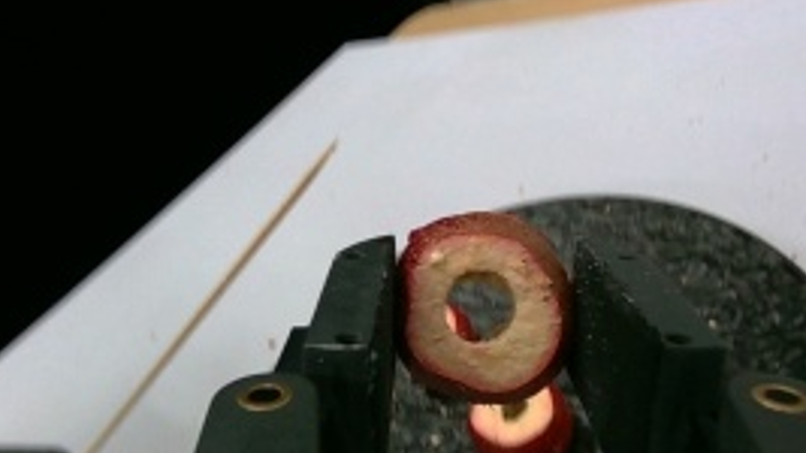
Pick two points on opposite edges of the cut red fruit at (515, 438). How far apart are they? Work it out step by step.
Real size ≈ 2.8 cm
Edge pixels: (477, 449), (570, 424)
Apparent size = √((570 − 477)² + (449 − 424)²) = 96 px
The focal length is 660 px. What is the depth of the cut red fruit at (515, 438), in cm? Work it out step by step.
Depth = focal length × real size ÷ apparent size = 660 × 2.8 ÷ 96 = 19.2 cm
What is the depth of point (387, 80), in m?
0.53
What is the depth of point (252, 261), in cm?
40.7
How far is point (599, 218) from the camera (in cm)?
24.8
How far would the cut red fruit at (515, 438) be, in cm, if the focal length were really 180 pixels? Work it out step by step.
Depth = focal length × real size ÷ apparent size = 180 × 2.8 ÷ 96 = 5.2 cm
